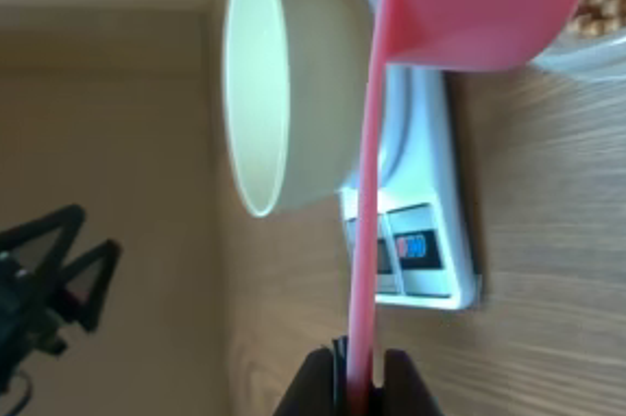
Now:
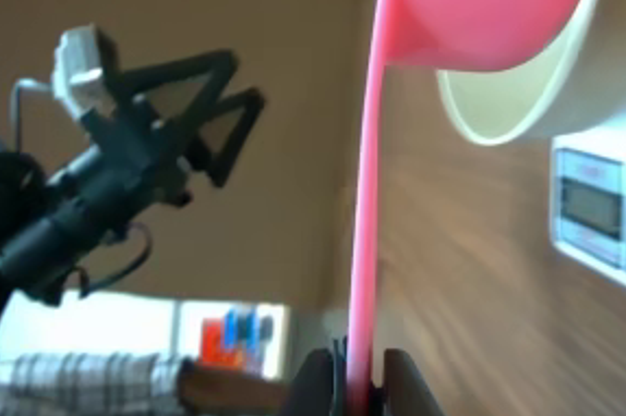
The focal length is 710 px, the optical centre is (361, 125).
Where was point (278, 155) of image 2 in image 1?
[164, 327]
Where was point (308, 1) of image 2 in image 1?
[169, 177]
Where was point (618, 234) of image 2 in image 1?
[390, 268]
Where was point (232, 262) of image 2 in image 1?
out of view
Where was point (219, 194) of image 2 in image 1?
[112, 378]
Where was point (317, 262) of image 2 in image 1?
out of view
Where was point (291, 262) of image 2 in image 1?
out of view
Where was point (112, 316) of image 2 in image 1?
out of view
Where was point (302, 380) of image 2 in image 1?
on the gripper
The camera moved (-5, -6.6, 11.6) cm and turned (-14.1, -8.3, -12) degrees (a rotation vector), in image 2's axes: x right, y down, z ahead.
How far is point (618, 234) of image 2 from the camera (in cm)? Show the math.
Same point in image 1: (390, 268)
Lens distortion: small
Corrected for the turn = (390, 268) rotated by (14.1, 8.3, 12) degrees = (480, 107)
Disparity in x = 480 - 618 = -138 px
Pixels from centre = 480 - 361 = 119 px
Depth = (focal length * move right - pixels from centre * move ahead) / disparity = (710 * (-5) - 119 * 11.6) / (-138) = (-3550 - 1380.4) / (-138) = -4930.4 / (-138) = 35.7 cm
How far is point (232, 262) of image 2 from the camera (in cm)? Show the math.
Same point in image 1: out of view, so can't triangulate
Depth: about 112.3 cm
